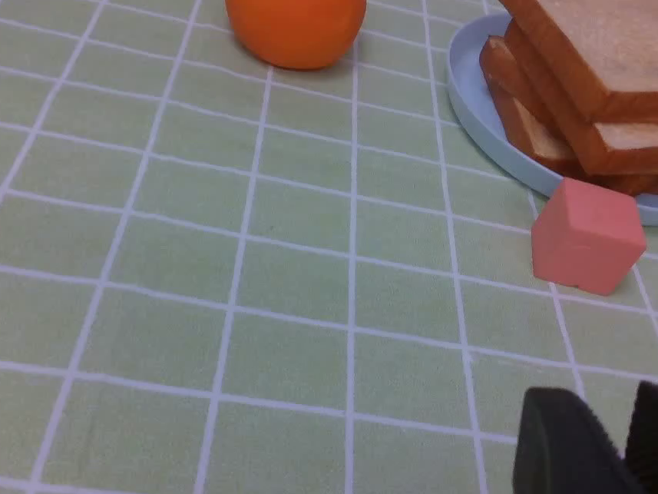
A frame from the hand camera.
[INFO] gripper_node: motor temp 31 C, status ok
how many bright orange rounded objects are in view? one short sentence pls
There is one bright orange rounded object.
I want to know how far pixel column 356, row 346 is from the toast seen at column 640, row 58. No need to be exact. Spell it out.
twenty-one centimetres
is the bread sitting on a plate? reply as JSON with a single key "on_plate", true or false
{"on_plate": true}
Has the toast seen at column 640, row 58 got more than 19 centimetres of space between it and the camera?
yes
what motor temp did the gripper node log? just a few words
31 C
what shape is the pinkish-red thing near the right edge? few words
roughly a cube
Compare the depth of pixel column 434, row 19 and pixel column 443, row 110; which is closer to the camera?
pixel column 443, row 110
